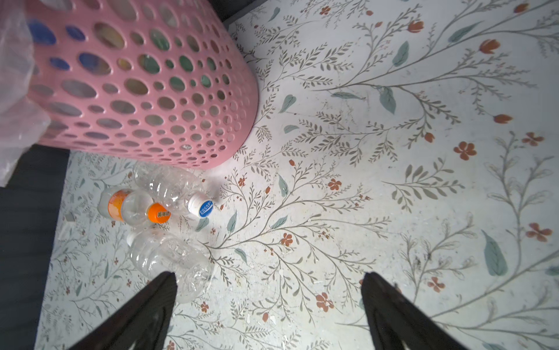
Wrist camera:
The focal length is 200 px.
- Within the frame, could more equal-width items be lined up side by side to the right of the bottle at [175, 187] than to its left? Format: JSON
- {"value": "yes"}
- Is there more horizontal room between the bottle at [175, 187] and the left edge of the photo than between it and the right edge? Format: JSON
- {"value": "no"}
